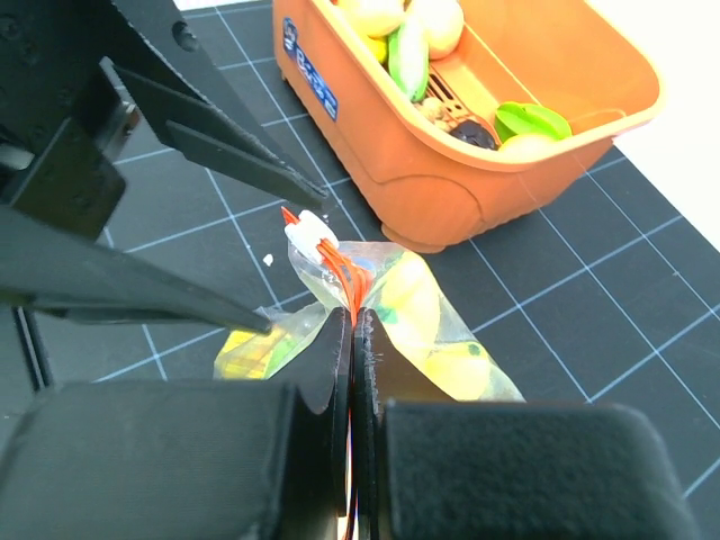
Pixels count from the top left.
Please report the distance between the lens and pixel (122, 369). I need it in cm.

35 centimeters

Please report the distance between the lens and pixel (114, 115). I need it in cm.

17 centimeters

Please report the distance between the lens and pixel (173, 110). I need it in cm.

15 centimeters

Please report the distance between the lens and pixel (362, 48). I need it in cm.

33 centimeters

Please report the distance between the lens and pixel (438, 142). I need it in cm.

30 centimeters

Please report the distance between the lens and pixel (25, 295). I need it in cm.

11 centimeters

